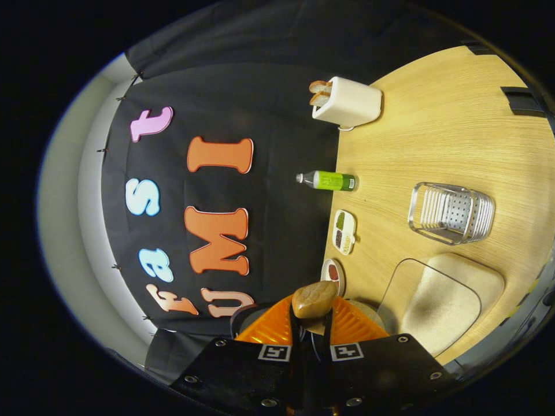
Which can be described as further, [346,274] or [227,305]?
[227,305]

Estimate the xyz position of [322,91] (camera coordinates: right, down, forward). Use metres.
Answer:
(0.107, -0.370, 0.402)

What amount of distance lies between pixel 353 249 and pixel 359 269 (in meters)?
0.083

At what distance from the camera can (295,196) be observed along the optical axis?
82.4 centimetres

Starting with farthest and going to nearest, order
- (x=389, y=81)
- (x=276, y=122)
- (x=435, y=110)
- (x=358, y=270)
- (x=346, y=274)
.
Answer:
(x=276, y=122)
(x=346, y=274)
(x=358, y=270)
(x=389, y=81)
(x=435, y=110)

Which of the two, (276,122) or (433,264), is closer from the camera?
(433,264)

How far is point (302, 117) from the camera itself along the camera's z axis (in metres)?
0.730

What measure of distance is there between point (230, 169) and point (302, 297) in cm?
75.5

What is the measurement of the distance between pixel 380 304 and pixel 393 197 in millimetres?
325

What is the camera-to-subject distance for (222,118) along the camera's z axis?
71.8cm

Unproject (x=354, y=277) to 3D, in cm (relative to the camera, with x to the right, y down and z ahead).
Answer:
(26.0, 27.7, 55.8)

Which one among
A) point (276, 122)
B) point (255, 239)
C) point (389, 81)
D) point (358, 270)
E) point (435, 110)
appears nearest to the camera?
point (435, 110)

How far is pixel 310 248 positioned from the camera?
2.920ft

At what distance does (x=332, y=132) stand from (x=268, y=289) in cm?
96.8

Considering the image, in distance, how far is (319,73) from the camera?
667mm

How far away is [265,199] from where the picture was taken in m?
0.820

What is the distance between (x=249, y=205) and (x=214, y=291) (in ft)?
1.980

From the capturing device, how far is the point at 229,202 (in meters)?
0.814

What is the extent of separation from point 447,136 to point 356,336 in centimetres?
36.2

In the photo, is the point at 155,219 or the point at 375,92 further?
the point at 155,219

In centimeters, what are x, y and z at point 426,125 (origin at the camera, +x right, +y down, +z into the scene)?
(28.8, -19.6, 24.4)

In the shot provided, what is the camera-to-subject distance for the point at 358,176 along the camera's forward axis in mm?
573

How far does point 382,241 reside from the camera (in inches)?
16.56
